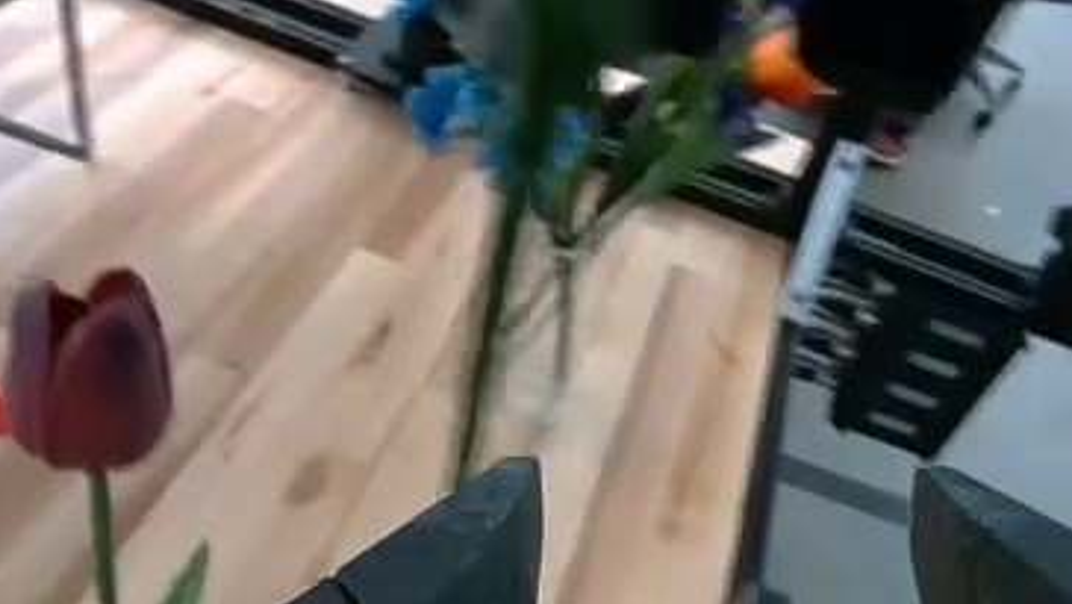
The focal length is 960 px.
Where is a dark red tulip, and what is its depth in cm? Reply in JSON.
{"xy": [89, 357], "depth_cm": 20.8}
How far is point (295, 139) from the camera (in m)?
0.76
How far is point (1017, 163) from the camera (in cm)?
299.1
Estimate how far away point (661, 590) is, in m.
0.56
